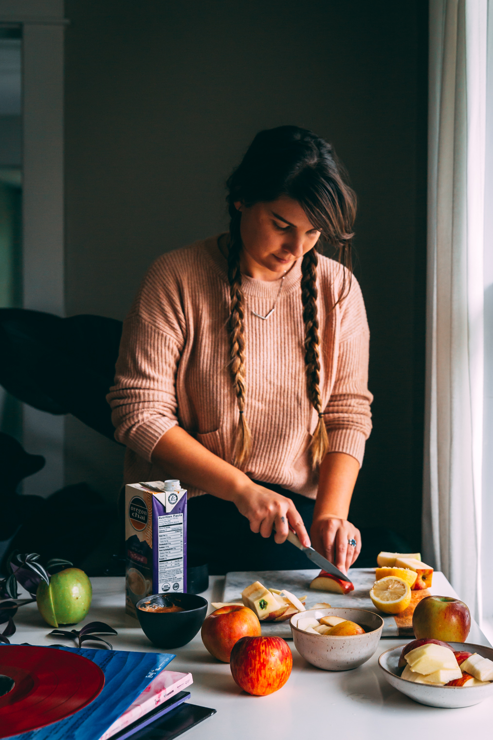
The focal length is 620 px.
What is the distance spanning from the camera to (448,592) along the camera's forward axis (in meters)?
1.05

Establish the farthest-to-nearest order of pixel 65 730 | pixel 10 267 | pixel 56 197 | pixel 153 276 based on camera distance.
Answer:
pixel 10 267 > pixel 56 197 > pixel 153 276 > pixel 65 730

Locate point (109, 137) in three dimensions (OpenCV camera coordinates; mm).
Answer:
(-537, -909, 2439)

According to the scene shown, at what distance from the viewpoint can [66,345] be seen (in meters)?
2.23

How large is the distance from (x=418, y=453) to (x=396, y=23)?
1637mm

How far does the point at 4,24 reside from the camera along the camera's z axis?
94.5 inches

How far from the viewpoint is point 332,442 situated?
4.75ft

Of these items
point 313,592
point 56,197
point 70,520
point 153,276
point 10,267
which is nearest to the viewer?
point 313,592

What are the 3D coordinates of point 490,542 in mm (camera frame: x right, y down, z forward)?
(564, 397, 1440)

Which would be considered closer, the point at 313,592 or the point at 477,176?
the point at 313,592

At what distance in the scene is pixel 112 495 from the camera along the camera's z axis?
2.51 metres

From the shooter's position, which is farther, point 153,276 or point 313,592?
point 153,276

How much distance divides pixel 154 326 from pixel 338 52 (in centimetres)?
163

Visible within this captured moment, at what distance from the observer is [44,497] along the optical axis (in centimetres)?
246

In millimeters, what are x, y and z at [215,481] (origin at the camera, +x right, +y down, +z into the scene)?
(-62, 223, 1243)

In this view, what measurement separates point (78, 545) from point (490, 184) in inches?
62.9

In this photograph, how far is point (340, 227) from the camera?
123cm

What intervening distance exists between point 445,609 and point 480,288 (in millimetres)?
887

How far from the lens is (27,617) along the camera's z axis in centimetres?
96

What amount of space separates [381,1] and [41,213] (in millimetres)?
1542

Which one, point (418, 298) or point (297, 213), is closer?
point (297, 213)

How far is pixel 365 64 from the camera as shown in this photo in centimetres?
239

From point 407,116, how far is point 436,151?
0.73 meters
